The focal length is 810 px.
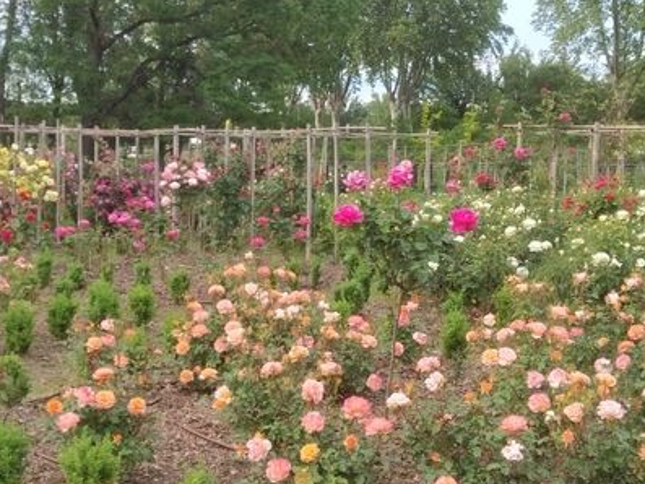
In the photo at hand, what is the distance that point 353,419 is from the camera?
10.2 feet

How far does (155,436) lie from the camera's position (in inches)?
141

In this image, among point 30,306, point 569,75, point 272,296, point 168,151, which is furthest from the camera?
point 569,75

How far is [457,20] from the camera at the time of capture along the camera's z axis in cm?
3443

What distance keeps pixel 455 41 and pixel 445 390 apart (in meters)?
32.7

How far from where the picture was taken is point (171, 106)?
72.5ft

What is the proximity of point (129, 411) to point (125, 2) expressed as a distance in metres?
19.2

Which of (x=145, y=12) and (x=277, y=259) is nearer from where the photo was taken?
(x=277, y=259)

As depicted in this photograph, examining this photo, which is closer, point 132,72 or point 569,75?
point 132,72

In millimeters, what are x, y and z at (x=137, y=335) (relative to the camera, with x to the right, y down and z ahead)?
(-893, 449, 3893)

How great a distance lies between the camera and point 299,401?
3.32 metres

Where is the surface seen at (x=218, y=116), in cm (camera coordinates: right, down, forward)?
(-284, -344, 2197)

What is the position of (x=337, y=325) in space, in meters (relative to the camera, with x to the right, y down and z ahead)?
(0.07, 0.44, 4.34)

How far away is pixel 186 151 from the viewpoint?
9.64 m

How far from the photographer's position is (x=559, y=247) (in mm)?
6921

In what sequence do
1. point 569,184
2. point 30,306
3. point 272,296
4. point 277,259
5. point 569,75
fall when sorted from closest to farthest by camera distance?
point 272,296, point 30,306, point 277,259, point 569,184, point 569,75

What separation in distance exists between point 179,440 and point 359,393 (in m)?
0.99

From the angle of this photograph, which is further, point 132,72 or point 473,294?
point 132,72

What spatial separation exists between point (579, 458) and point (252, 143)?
6.48 m

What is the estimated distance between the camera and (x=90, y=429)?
3327 millimetres

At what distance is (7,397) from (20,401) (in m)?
0.24

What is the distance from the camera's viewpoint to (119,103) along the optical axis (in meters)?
22.1

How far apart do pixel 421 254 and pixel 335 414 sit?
1.87m
